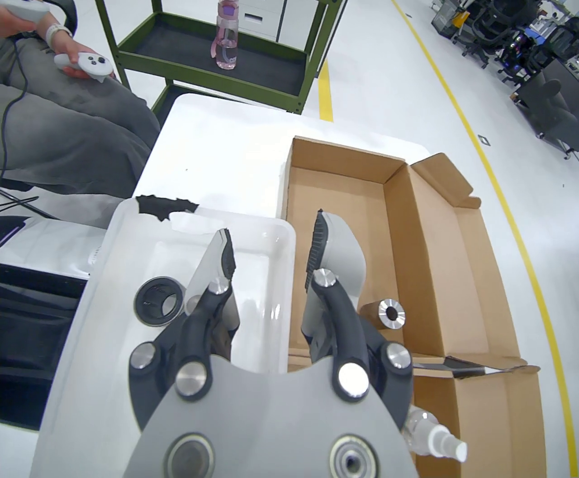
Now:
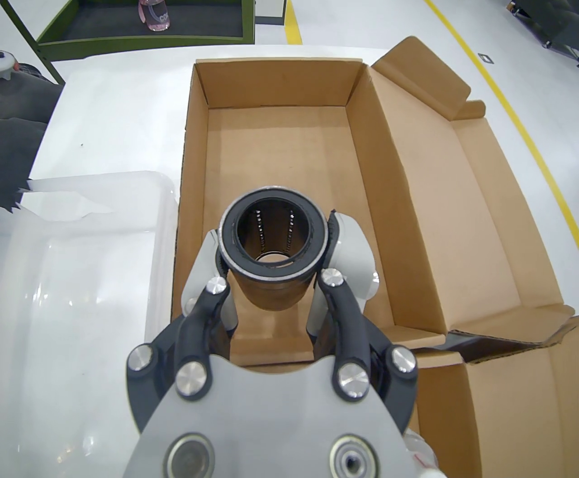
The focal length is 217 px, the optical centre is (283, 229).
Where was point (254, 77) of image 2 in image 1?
[329, 154]
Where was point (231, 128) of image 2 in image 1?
[303, 184]
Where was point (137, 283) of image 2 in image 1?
hidden
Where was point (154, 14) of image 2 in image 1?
[225, 55]
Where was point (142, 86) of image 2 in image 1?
[236, 133]
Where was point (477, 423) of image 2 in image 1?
[459, 419]
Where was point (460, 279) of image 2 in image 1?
[453, 324]
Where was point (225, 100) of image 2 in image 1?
[302, 162]
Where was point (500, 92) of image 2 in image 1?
[492, 171]
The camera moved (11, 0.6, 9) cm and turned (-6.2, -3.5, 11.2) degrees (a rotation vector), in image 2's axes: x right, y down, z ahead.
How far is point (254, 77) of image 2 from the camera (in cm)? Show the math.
Same point in image 1: (329, 154)
Lens distortion: small
Corrected for the turn = (329, 154) rotated by (6.2, 3.5, -11.2) degrees = (327, 116)
Disparity in x = 327 - 254 = 73 px
Pixels from centre = 327 - 283 = 44 px
Depth = (focal length * move right - pixels from centre * move ahead) / disparity = (217 * 11 - 44 * 9) / 73 = (2387 - 396) / 73 = 1991 / 73 = 27.3 cm
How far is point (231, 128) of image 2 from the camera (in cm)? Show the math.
Same point in image 1: (303, 184)
Lens distortion: small
Corrected for the turn = (303, 184) rotated by (6.2, 3.5, -11.2) degrees = (305, 154)
Disparity in x = 305 - 231 = 74 px
Pixels from centre = 305 - 283 = 22 px
Depth = (focal length * move right - pixels from centre * move ahead) / disparity = (217 * 11 - 22 * 9) / 74 = (2387 - 198) / 74 = 2189 / 74 = 29.6 cm
